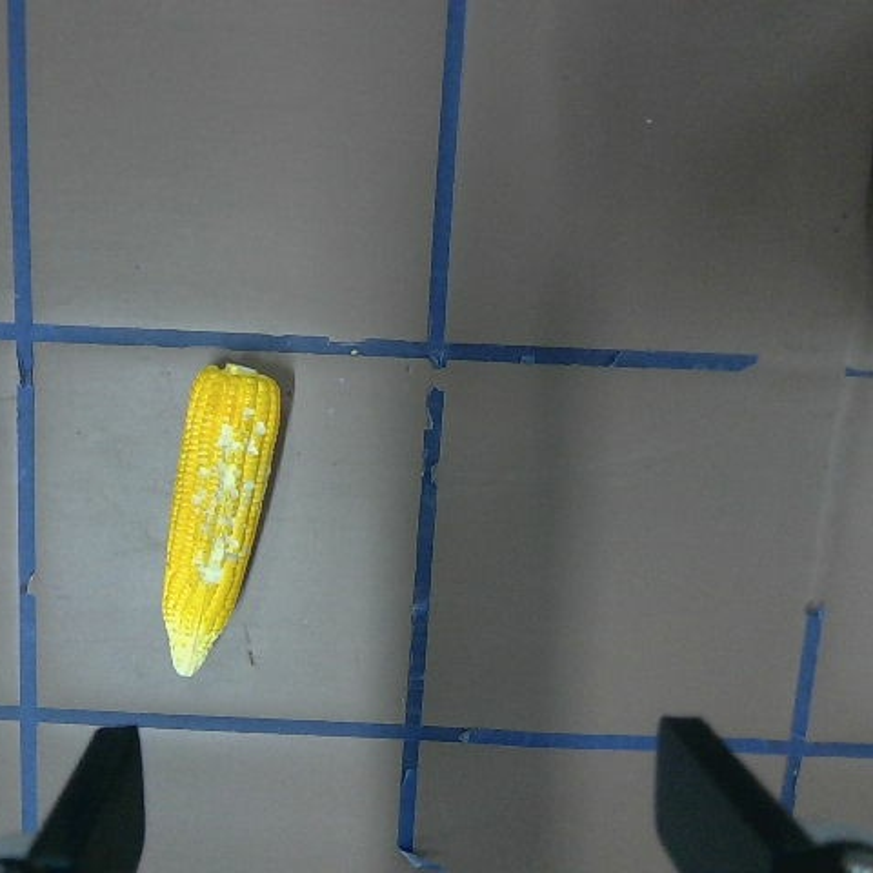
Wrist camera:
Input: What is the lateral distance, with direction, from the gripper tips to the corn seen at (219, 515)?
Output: 7.3 centimetres to the left
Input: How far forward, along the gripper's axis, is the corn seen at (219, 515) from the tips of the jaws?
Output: 29.8 centimetres
